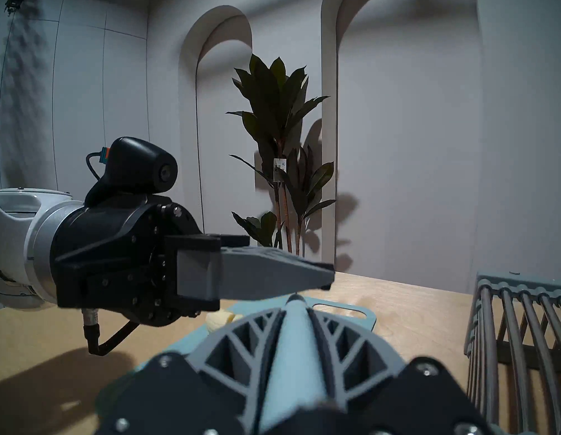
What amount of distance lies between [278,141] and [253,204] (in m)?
0.713

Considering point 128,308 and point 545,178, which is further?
point 545,178

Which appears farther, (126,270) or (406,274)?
(406,274)

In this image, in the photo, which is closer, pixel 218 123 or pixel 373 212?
pixel 373 212

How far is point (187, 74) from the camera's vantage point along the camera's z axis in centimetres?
223.0

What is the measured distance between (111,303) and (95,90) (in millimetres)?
2586

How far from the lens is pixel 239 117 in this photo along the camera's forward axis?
2067 mm

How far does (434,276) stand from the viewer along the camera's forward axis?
1.405 meters

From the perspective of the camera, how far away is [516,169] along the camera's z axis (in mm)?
987

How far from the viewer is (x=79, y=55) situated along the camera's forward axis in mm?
1870

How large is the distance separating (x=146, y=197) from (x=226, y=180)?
2.122m

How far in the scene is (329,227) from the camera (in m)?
1.669

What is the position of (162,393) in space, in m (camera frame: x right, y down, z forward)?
(-0.027, 0.039, 0.055)

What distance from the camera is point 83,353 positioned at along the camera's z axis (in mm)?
271

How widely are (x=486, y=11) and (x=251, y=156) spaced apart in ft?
5.320

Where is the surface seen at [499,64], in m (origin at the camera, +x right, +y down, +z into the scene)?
(0.922, -0.670, 0.967)

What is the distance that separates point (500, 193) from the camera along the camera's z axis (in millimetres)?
1036
